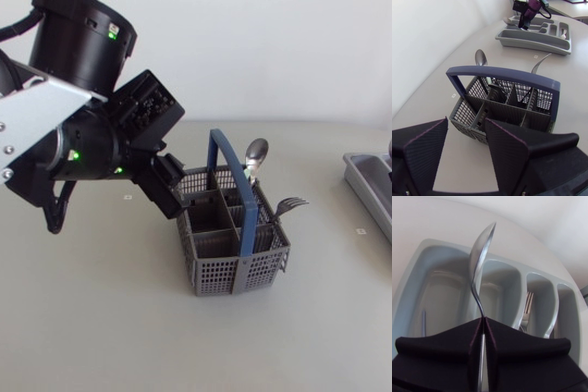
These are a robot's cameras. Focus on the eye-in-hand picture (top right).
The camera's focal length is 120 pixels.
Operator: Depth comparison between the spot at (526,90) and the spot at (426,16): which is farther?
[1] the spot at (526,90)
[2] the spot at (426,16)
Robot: 2
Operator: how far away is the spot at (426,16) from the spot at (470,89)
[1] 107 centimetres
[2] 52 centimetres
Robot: 2
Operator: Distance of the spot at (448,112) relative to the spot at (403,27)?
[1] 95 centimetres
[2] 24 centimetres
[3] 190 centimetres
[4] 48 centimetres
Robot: 4
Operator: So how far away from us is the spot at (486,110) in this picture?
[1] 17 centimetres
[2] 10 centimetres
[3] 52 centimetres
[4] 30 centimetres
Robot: 4
